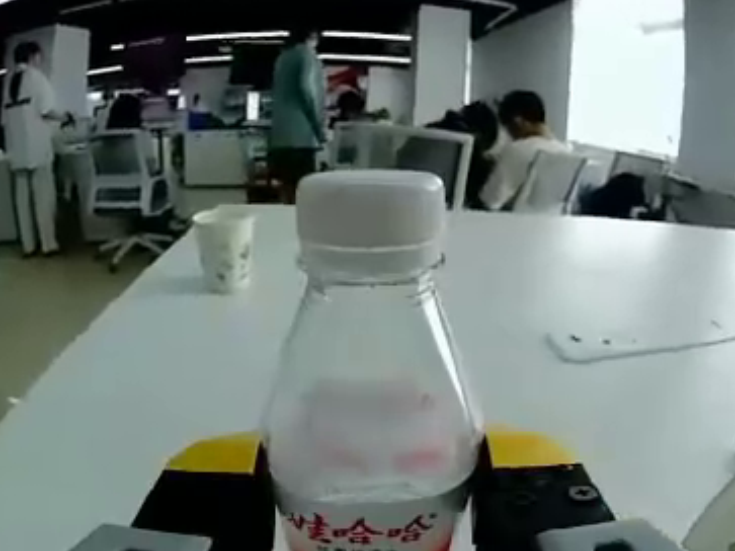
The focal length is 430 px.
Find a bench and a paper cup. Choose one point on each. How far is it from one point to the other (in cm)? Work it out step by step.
Bench: pixel (640, 288), depth: about 50.5 cm
Paper cup: pixel (221, 248), depth: about 44.0 cm
Offset across the image: about 54.2 cm
Depth offset = 50.5 - 44.0 = 6.5 cm
Total distance = sqrt(offset across the image^2 + depth offset^2) = sqrt(54.2^2 + 6.5^2) = 54.6 cm
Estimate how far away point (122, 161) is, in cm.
236.0
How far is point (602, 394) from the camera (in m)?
0.29
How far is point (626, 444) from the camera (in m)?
0.23
